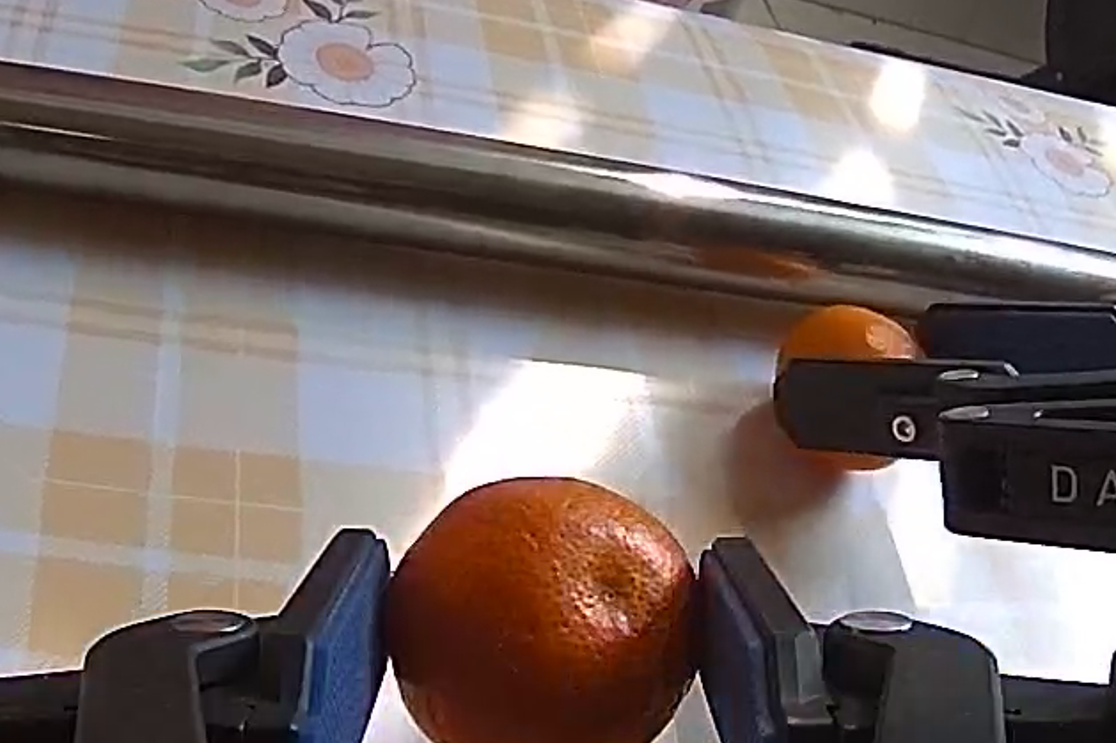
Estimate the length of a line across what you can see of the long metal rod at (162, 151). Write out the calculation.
True span ≈ 2.6 cm
Edge pixels: (154, 205), (172, 86)
Span in pixels = √((172 - 154)² + (205 - 86)²) = 120 px
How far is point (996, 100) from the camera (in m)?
0.491
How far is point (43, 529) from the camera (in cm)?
22.3
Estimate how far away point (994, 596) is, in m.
0.286
